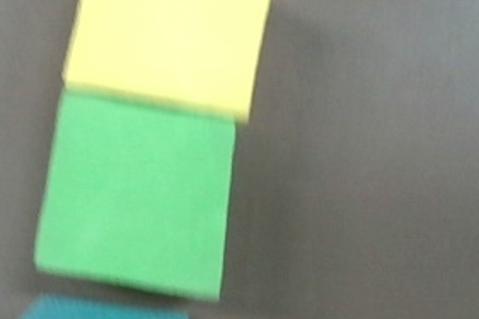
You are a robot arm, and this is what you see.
**Edge to edge, how wide is the green block? Tell me briefly.**
The true width of the green block is 5.8cm.

